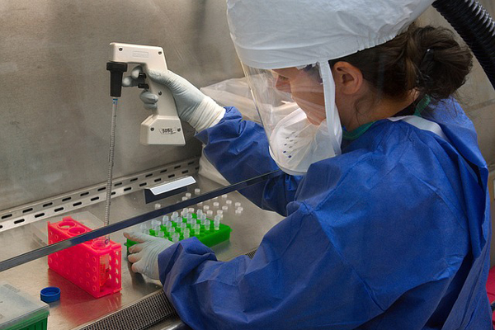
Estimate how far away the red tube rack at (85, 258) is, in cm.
140.2
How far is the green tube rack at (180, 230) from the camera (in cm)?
168.5
